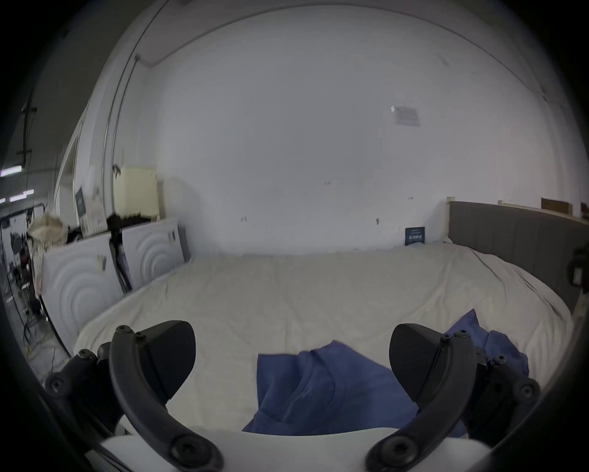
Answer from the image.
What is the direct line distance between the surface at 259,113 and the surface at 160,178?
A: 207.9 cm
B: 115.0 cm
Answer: B
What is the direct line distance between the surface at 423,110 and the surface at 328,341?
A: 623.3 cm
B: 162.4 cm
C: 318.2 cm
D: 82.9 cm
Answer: B
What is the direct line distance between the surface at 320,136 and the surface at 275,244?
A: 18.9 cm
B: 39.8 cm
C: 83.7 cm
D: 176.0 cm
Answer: C
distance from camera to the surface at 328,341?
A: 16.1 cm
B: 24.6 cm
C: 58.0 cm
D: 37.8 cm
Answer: D
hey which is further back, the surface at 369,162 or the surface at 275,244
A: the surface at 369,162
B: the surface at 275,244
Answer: B
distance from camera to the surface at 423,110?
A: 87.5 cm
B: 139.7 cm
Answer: A
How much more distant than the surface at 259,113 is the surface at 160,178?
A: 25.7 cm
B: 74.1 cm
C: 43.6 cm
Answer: A
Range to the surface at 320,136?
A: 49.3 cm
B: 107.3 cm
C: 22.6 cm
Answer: B
